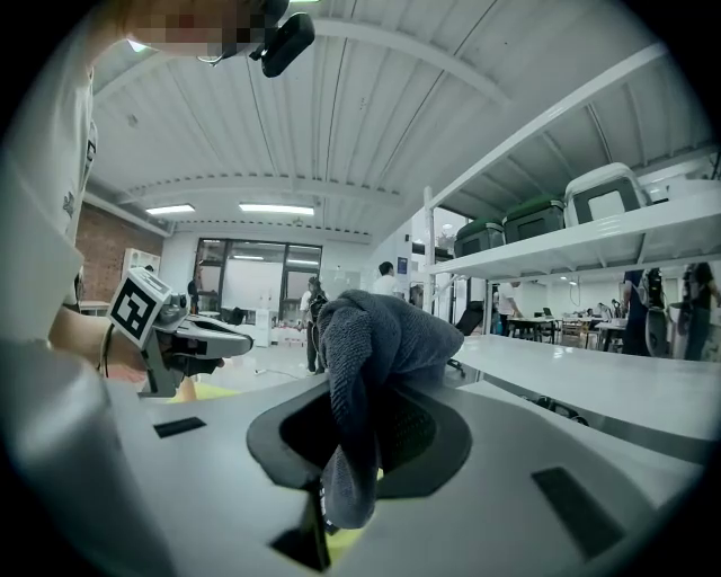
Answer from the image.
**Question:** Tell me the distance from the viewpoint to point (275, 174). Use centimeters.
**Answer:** Approximately 199.1 centimeters.

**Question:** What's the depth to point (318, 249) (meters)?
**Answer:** 4.242 meters from the camera.

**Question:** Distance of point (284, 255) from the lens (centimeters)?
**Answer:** About 403.9 centimeters from the camera.

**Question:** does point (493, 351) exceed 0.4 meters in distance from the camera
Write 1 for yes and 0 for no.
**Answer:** 1

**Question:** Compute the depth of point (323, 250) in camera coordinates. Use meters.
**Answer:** Looks like 4.107 meters.

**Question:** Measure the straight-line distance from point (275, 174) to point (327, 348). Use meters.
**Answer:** About 2.788 meters apart.

